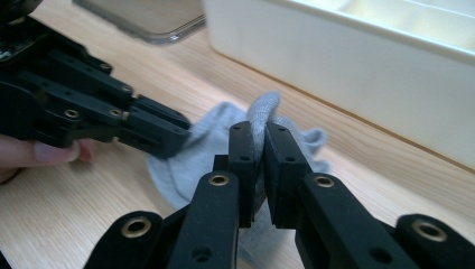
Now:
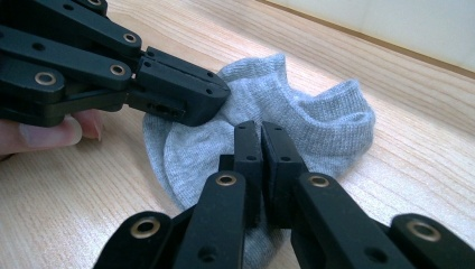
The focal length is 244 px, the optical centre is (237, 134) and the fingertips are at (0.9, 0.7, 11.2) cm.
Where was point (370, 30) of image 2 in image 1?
[298, 84]
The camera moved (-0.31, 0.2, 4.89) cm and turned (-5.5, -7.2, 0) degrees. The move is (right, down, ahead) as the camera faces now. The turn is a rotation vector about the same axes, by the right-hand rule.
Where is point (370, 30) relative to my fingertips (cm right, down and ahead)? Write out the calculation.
In image 1: (298, 84)
Lens distortion: small
Corrected for the turn = (298, 84) rotated by (5.5, 7.2, 0) degrees = (334, 56)
Shift in x = 334 - 370 = -36 px
Pixels from centre = 334 - 237 = 97 px
Depth = (focal length · move right - pixels from centre · move ahead) / shift = (244 · (-0.31) - 97 · 4.89) / (-36) = (-75.64 - 474.33) / (-36) = -549.97 / (-36) = 15.3 cm
Right of the camera = (x - centre x) · depth / focal length = (370 - 237) · 15.3 / 244 = 8.3 cm
Down from the camera = (y - centre y) · depth / focal length = (30 - 134) · 15.3 / 244 = -6.5 cm
Offset = (right, down, depth) - fingertips = (8.3, -6.5, 15.3) - (0.9, 0.7, 11.2) = (7.4, -7.2, 4.1) cm
Between the fingers? no
